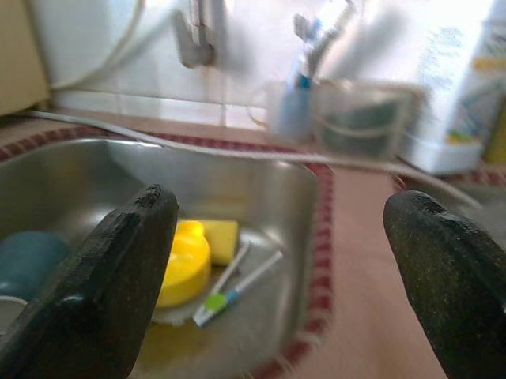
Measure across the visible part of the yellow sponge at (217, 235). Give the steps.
True span: about 7.0 cm
Opposite edges: (217, 219), (217, 264)
Span in the image = 264 - 219 = 45 px
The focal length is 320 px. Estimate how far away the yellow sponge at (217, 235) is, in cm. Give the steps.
Depth = focal length * true span / span in the image = 320 * 7.0 / 45 = 49.8 cm
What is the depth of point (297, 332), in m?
0.190
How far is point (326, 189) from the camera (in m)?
0.346
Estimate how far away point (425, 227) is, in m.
0.077
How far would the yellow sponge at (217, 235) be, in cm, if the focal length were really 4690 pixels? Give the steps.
Depth = focal length * true span / span in the image = 4690 * 7.0 / 45 = 729.6 cm
